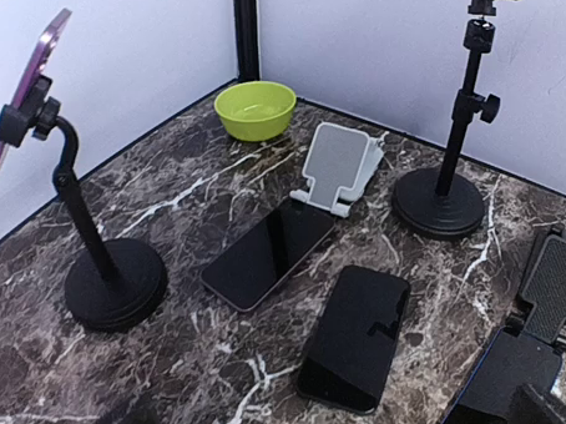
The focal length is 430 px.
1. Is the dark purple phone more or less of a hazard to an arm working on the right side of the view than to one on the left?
less
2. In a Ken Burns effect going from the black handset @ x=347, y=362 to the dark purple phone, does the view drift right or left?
left
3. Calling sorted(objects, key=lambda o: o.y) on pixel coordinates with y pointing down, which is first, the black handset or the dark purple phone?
the dark purple phone
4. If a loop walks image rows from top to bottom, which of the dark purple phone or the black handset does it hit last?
the black handset
